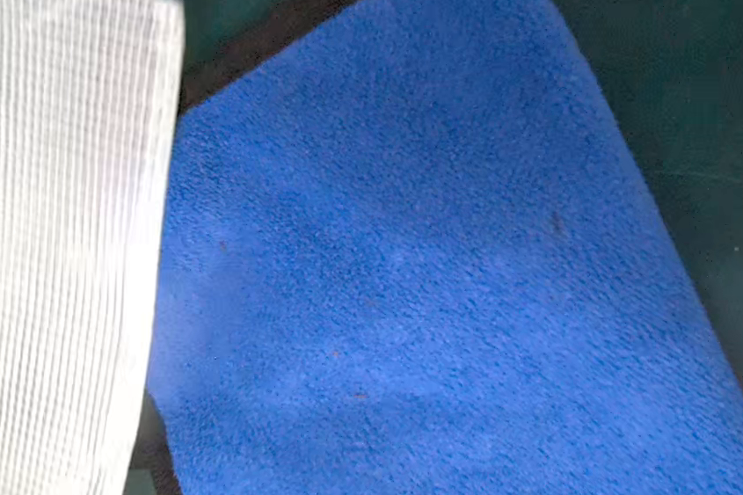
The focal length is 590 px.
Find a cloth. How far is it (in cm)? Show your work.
Location: (441, 332)
Endpoints: (157, 469), (665, 231)
Apparent span = sqrt((665 - 157)^2 + (469 - 231)^2) = 561 px
True span: about 15.0 cm
Distance from the camera = focal length * true span / apparent span = 590 * 15.0 / 561 = 15.8 cm
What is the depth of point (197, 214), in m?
0.16
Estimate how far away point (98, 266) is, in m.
0.17
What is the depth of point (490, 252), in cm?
14.3
